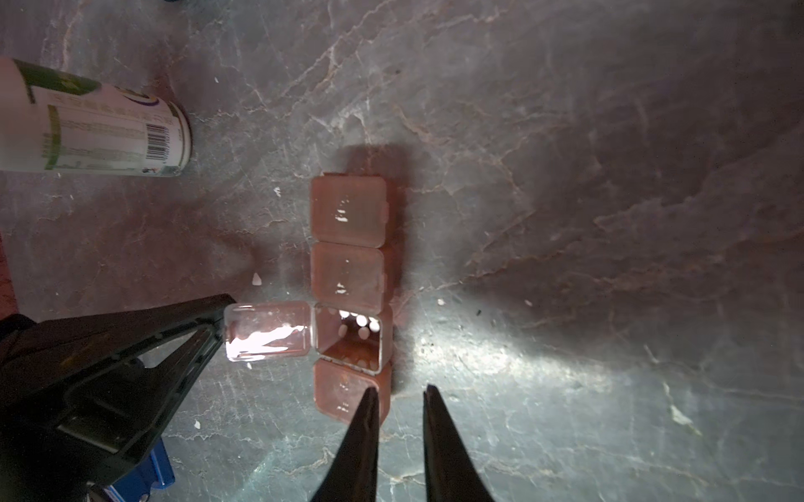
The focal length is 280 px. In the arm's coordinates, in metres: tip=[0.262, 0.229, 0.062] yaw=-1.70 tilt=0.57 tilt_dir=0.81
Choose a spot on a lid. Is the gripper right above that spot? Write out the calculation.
Lid: pixel (350, 211)
Where the gripper would land: (441, 339)
Error right in the image ≈ -0.034 m
Error up in the image ≈ 0.059 m
Image right, in the arm's axes = (cos(yaw), sin(yaw)) = (cos(-1.70), sin(-1.70)) = (-0.129, -0.992)
Image up, in the arm's axes = (-sin(yaw), cos(yaw)) = (0.992, -0.129)
Move = error right × image right + error up × image up = -0.034 × (-0.129, -0.992) + 0.059 × (0.992, -0.129) = (0.063, 0.026) m
Goal = tip + move = (0.262, 0.229) + (0.063, 0.026) = (0.325, 0.255) m
Length of the move = √(0.063² + 0.026²) = 0.068 m
Lined up (within 0.02 m)? 0.068 ≥ 0.02, so no
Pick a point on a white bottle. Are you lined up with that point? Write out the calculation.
White bottle: pixel (76, 124)
Where the gripper would land: (441, 339)
Error right in the image ≈ -0.173 m
Error up in the image ≈ 0.100 m
Image right, in the arm's axes = (cos(yaw), sin(yaw)) = (cos(-1.70), sin(-1.70)) = (-0.129, -0.992)
Image up, in the arm's axes = (-sin(yaw), cos(yaw)) = (0.992, -0.129)
Move = error right × image right + error up × image up = -0.173 × (-0.129, -0.992) + 0.100 × (0.992, -0.129) = (0.122, 0.159) m
Goal = tip + move = (0.262, 0.229) + (0.122, 0.159) = (0.384, 0.388) m
Length of the move = √(0.122² + 0.159²) = 0.200 m
Lined up (within 0.02 m)? 0.200 ≥ 0.02, so no
